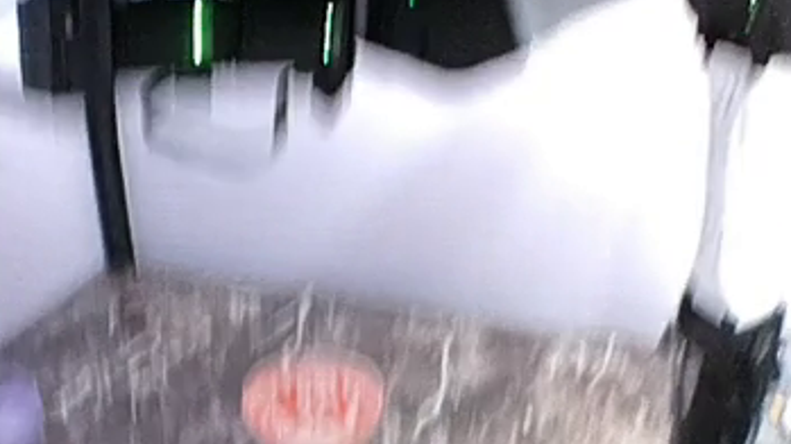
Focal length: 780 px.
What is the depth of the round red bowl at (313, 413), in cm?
63.0
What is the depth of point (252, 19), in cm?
32.7
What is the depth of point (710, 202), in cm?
51.2
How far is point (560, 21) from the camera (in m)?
0.372
